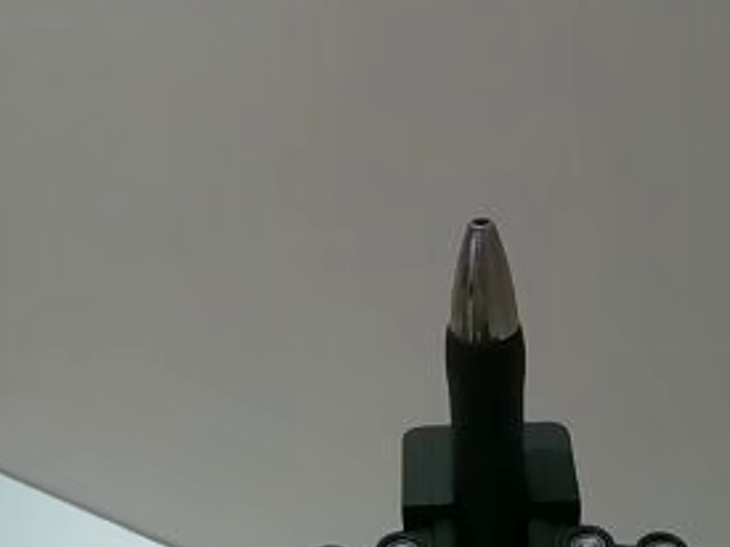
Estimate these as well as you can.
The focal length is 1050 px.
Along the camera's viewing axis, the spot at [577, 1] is 26.8 centimeters out.
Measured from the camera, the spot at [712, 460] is 30.5 centimeters away.
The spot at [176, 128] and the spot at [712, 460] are 24.5 centimeters apart.
